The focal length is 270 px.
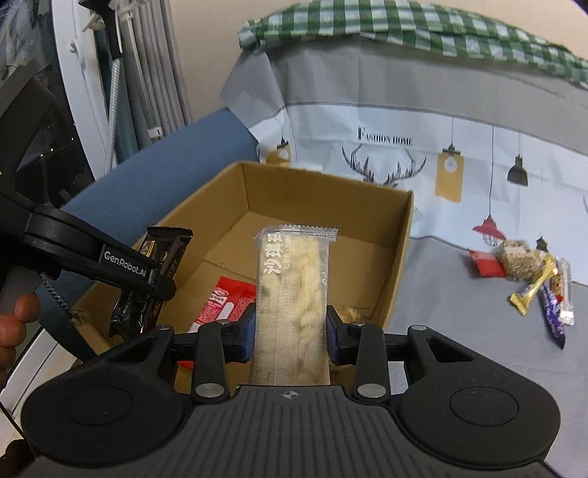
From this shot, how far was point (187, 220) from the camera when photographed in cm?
36.1

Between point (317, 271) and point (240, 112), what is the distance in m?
0.564

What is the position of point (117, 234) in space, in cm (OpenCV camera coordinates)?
(-22.3, -1.5, 30.5)

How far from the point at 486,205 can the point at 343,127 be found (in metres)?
0.354

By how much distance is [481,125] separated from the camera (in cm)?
44.4

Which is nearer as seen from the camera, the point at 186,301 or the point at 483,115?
the point at 186,301

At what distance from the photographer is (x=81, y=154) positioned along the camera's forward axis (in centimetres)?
83.6

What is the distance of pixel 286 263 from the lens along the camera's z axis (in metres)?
0.136

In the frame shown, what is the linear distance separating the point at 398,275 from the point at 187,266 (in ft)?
0.938

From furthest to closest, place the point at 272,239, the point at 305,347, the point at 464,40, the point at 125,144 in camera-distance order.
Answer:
1. the point at 125,144
2. the point at 464,40
3. the point at 272,239
4. the point at 305,347

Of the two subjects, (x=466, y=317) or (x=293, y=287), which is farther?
(x=466, y=317)

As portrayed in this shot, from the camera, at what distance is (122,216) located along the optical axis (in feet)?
1.050

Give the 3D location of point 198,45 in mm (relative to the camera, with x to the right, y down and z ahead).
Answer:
(-333, -722, 755)

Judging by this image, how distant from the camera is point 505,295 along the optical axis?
33.3 cm

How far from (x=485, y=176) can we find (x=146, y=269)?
0.607 meters

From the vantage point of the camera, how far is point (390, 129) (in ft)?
1.773

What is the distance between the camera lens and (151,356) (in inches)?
2.75
